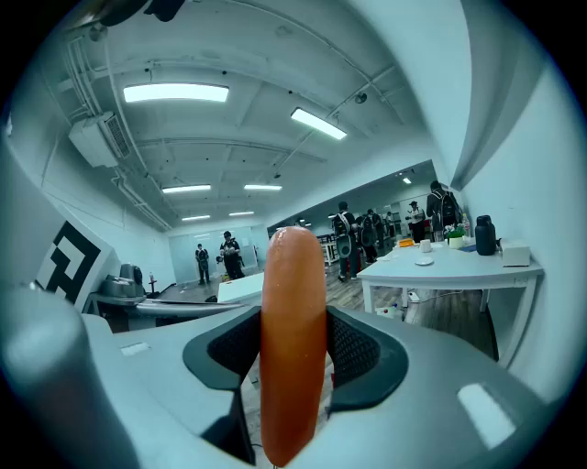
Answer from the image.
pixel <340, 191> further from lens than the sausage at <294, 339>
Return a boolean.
True
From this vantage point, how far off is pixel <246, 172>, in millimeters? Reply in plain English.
Pixel <246, 172> appears at a camera distance of 4202 millimeters.
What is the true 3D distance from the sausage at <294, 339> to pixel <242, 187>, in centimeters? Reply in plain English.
The sausage at <294, 339> and pixel <242, 187> are 579.4 centimeters apart.
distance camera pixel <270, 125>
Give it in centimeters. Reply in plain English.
Relative to the camera, pixel <270, 125> sits at a depth of 228.4 centimeters.
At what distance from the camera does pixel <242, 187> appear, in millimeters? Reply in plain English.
In this image, the depth of pixel <242, 187> is roughly 5123 millimeters.
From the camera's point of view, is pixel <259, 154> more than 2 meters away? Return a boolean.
True
